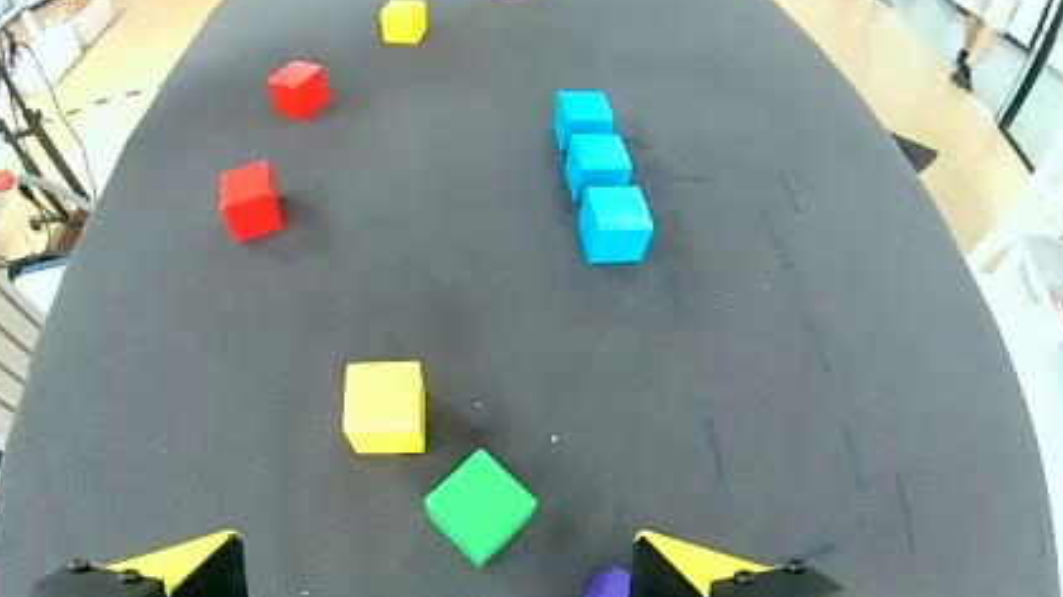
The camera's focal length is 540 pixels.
- Would you mind estimating how wide the green cube near (482, 504) is?
- About 0.032 metres.
- Could you figure out which of the green cube near (482, 504) and the placed blue cube near (583, 112) is farther away?
- the placed blue cube
